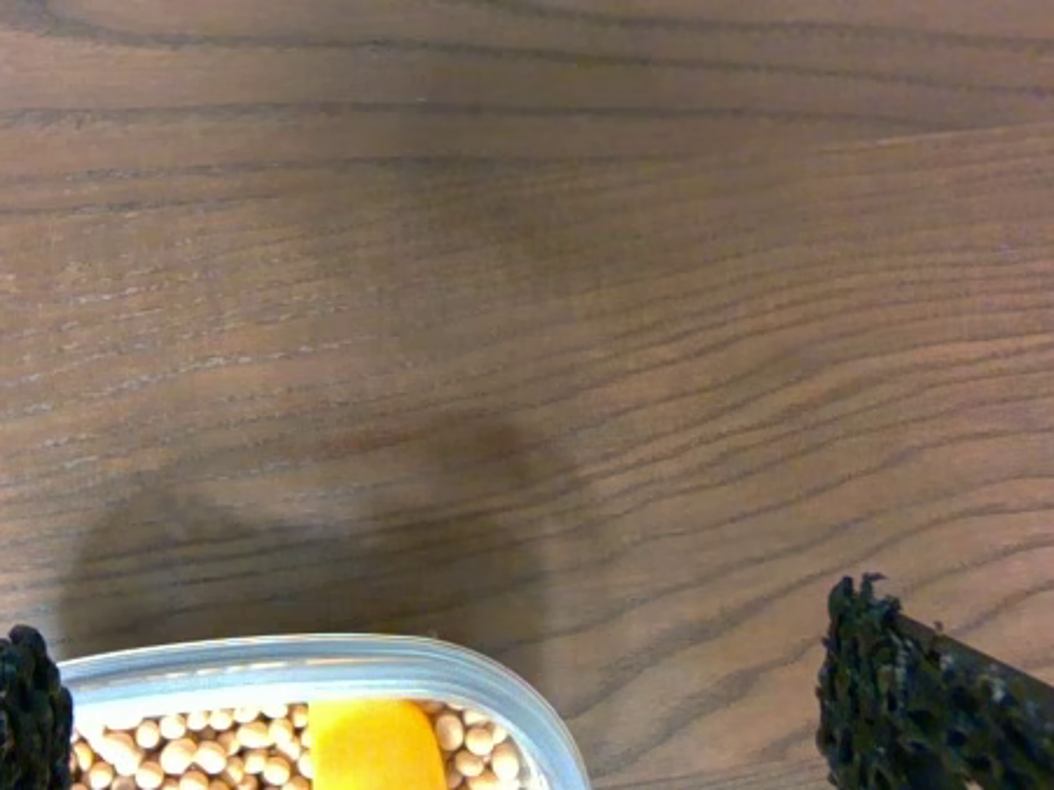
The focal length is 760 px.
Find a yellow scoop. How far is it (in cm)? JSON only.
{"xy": [377, 763], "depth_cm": 16.7}
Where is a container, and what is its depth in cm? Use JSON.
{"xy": [129, 685], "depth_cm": 15.8}
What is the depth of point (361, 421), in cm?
22.9
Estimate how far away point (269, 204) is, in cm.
22.7
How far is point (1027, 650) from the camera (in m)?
0.24
